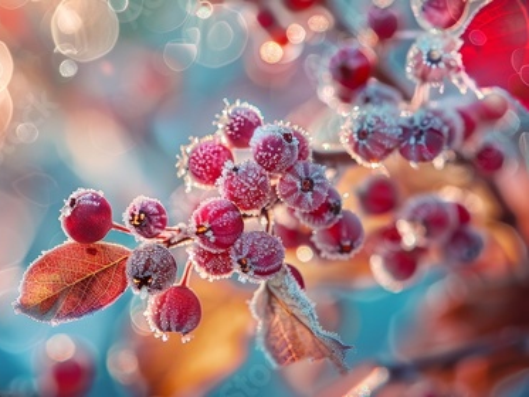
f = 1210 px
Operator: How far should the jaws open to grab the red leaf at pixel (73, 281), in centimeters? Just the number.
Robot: 1.3
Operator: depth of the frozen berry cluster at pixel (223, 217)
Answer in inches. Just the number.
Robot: 8.1
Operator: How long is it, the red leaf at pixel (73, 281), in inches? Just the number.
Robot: 0.9
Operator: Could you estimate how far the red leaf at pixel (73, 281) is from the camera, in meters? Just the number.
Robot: 0.211
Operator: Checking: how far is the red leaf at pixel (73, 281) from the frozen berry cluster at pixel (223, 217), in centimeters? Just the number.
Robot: 2.9
